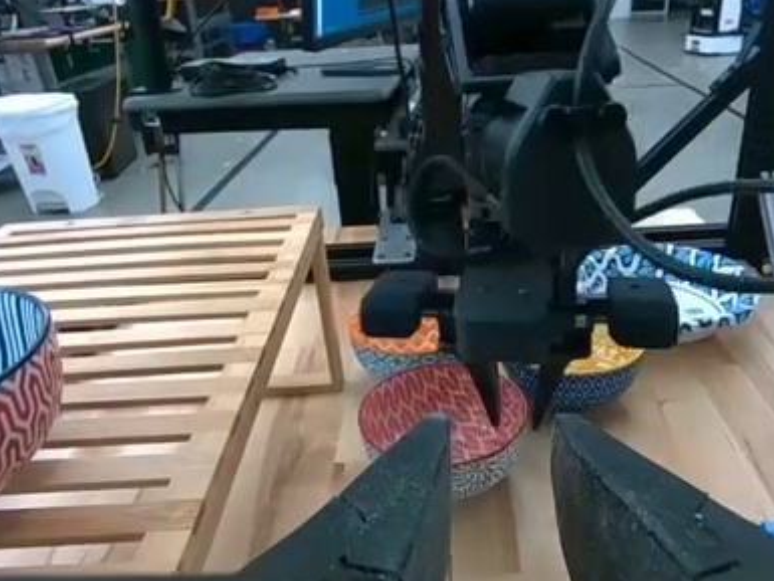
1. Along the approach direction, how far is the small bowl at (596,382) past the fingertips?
362 millimetres
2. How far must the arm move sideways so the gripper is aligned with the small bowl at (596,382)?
Right 106 millimetres
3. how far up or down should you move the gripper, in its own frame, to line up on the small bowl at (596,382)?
Down 156 millimetres
